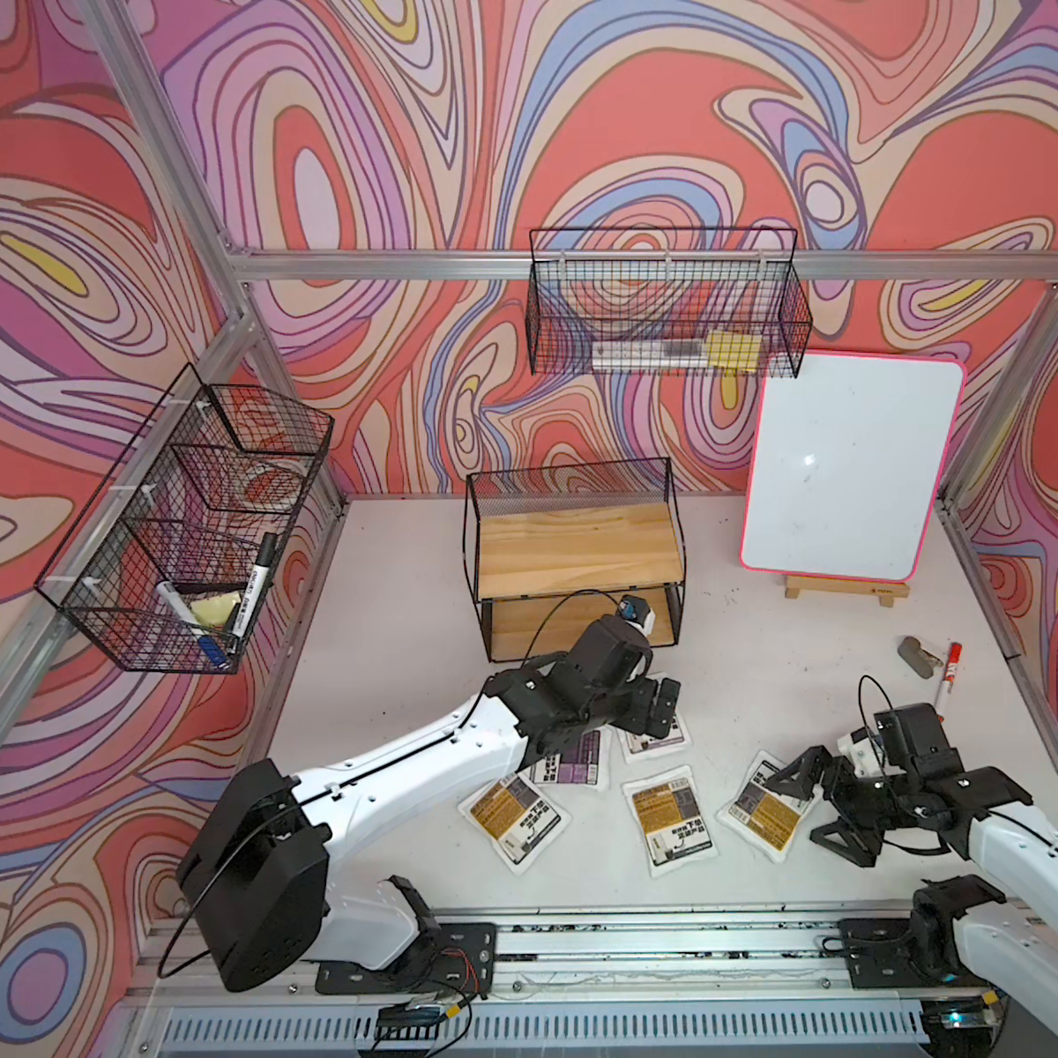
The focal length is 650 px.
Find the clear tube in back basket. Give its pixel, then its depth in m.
(619, 353), 0.831 m
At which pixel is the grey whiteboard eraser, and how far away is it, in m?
(910, 648), 1.001 m
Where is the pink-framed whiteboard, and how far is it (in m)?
(851, 453), 0.958 m
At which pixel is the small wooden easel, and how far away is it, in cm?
(885, 592), 103.0 cm
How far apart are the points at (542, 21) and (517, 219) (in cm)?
22.0
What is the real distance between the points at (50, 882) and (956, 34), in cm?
132.6
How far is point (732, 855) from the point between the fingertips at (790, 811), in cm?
9.4
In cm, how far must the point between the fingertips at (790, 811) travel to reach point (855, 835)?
9.9
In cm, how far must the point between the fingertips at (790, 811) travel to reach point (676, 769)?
15.8
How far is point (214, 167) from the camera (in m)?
0.824
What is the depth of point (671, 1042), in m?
0.709
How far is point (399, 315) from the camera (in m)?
0.992
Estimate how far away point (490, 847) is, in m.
0.821
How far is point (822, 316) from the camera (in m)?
0.993
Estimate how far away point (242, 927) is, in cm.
40.5
